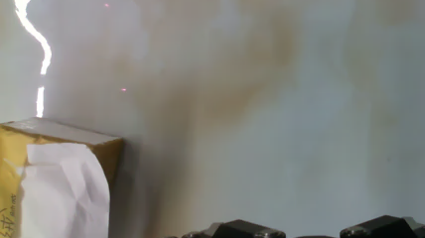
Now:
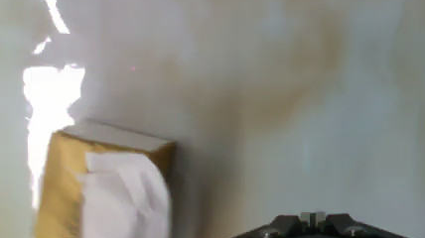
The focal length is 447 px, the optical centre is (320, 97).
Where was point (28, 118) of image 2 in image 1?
out of view
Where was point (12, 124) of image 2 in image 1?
out of view
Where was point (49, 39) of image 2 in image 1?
out of view
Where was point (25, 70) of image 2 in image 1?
out of view
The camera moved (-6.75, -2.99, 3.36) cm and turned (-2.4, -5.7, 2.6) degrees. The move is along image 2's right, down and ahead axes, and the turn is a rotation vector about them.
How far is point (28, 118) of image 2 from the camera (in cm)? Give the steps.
In image 1: out of view, so can't triangulate
Depth by eye ≈ 42.0 cm
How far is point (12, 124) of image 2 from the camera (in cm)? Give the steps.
In image 1: out of view, so can't triangulate
Depth by eye ≈ 42.2 cm
